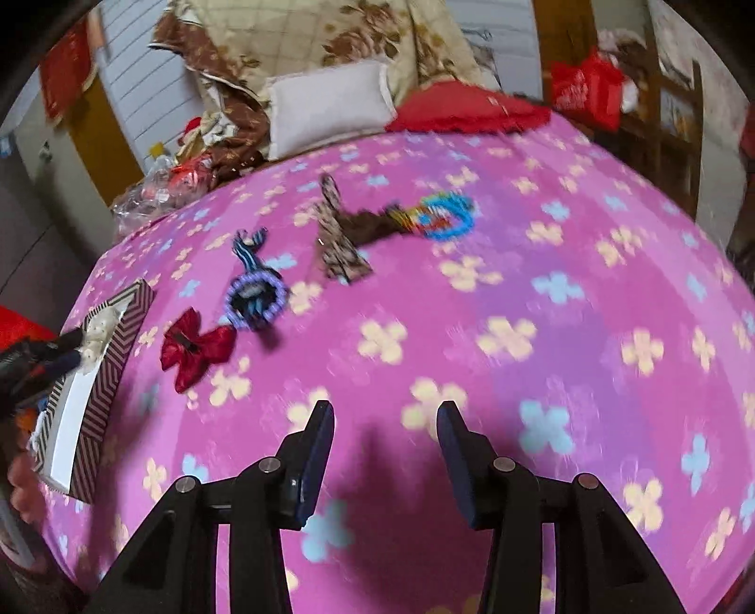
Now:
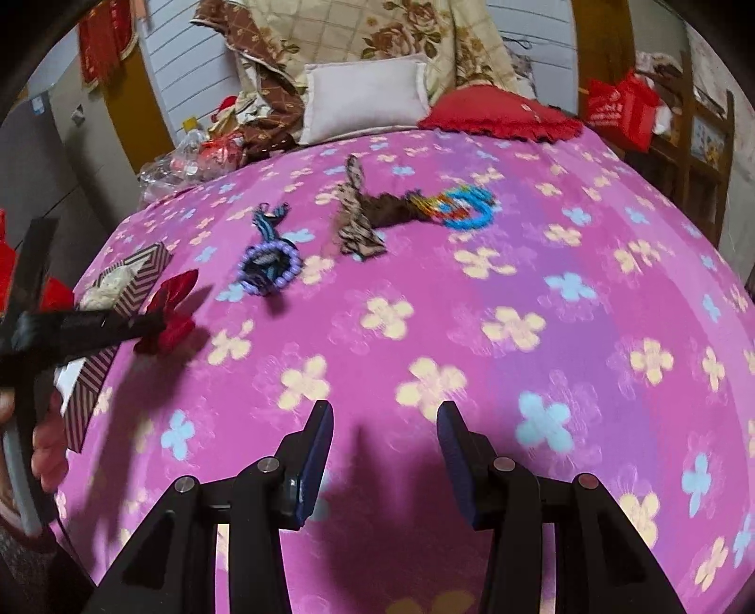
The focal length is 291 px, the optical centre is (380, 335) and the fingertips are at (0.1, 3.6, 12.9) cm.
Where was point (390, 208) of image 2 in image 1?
[371, 226]
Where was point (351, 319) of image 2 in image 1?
[347, 347]
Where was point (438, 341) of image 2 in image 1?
[436, 361]
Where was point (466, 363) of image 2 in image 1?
[465, 380]
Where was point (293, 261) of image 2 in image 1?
[279, 292]
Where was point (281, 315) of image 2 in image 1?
[276, 349]
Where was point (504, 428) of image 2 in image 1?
[507, 437]
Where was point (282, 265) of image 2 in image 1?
[268, 296]
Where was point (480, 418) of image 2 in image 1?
[482, 428]
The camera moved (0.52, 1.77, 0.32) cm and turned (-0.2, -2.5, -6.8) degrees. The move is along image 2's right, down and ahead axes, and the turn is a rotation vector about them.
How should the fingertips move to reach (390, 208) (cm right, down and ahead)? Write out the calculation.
Match in image 1: (371, 226)
Lens distortion: too large to triangulate
Depth by eye ≈ 27.0 cm
Right of the camera ≈ 1.0 cm
Down from the camera ≈ -12.6 cm
Offset = (right, down, depth) - fingertips = (1.0, -12.6, 27.0) - (0.1, 3.6, 12.9) = (0.9, -16.2, 14.1) cm
Between the fingers? no
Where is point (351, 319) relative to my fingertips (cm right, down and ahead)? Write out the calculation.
Match in image 1: (347, 347)
Lens distortion: small
Without the rotation = (347, 347) rotated by (0.2, 2.5, 6.8) degrees = (359, 343)
Disparity in y = 343 - 319 = 24 px
Pixels from centre = 343 - 335 = 8 px
Depth = (focal length * move down - pixels from centre * move ahead) / disparity = (291 * 1.77 - 8 * 0.32) / 24 = (515.07 - 2.56) / 24 = 512.51 / 24 = 21.4 cm
Right of the camera = (x - centre x) * depth / focal length = (351 - 380) * 21.4 / 291 = -2.1 cm
Down from the camera = (y - centre y) * depth / focal length = (319 - 335) * 21.4 / 291 = -1.2 cm
Offset = (right, down, depth) - fingertips = (-2.1, -1.2, 21.4) - (0.1, 3.6, 12.9) = (-2.2, -4.8, 8.5) cm
Between the fingers? no
